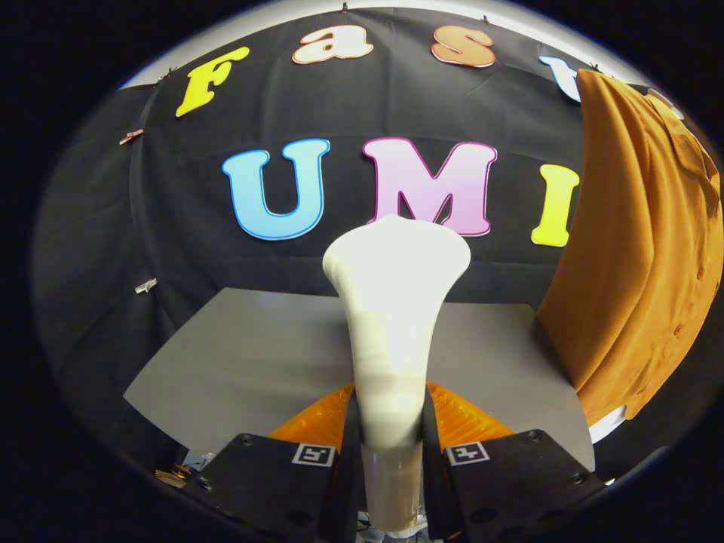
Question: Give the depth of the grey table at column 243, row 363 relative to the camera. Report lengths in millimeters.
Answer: 282 mm

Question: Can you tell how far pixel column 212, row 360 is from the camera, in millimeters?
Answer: 283 mm

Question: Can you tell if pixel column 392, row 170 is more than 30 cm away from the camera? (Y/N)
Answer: Y

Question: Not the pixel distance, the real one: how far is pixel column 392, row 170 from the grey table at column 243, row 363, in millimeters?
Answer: 602 mm

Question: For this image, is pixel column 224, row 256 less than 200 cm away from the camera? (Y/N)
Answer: Y

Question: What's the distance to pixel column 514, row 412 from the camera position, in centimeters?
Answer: 18.0 cm

